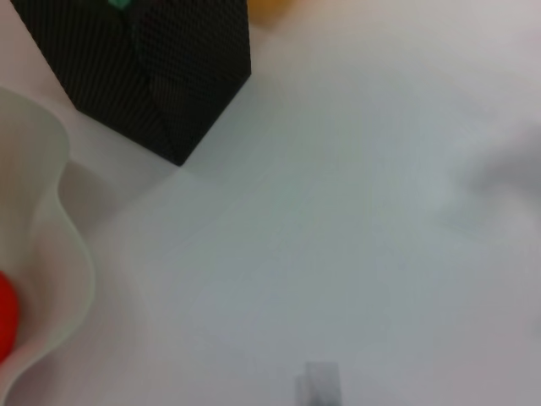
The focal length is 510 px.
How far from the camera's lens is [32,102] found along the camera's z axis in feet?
0.74

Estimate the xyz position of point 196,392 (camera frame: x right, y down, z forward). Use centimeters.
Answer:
(-3.0, 8.2, 22.8)

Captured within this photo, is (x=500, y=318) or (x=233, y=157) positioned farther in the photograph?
(x=233, y=157)

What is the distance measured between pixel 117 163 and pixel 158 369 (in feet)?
0.36

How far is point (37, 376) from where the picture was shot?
232 millimetres

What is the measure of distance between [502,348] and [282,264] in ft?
0.35

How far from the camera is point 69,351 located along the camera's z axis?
23.6 centimetres

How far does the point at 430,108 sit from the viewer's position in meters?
0.29

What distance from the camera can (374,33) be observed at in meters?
0.31

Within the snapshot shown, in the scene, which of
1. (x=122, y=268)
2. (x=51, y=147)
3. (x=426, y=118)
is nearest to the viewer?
(x=51, y=147)

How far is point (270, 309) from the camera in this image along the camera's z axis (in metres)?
0.24

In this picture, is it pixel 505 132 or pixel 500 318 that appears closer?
pixel 500 318

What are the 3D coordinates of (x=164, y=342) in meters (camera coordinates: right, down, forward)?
(-0.046, 0.063, 0.237)

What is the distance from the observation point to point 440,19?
31.3 cm

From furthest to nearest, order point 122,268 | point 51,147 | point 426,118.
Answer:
point 426,118 → point 122,268 → point 51,147

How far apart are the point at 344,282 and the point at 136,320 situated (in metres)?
0.10

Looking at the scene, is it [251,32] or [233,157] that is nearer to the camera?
[233,157]

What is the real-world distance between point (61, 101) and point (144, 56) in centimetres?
11.9

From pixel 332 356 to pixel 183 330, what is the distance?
0.227 feet

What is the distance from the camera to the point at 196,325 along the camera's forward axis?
0.789 feet

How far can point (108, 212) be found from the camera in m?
0.26

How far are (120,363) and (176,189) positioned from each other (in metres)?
0.09

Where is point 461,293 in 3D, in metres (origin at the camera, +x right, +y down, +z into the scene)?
(0.092, 0.042, 0.245)
